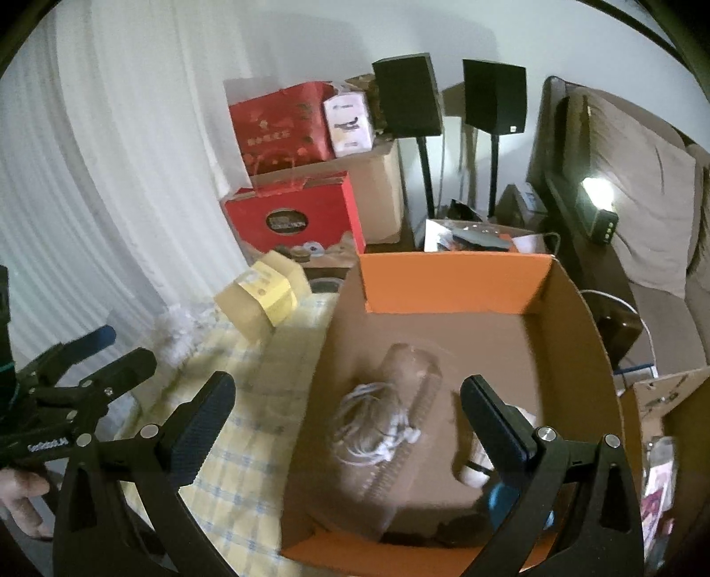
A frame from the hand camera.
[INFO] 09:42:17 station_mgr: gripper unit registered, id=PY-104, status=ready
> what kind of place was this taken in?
It looks like a room in a home, with a sofa and curtains.
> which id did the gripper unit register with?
The gripper unit registered as PY-104.
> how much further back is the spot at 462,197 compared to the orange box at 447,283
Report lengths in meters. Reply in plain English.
About 0.666 m.
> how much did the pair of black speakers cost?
can't tell from a photo
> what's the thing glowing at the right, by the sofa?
It's a small lamp or light that's switched on.
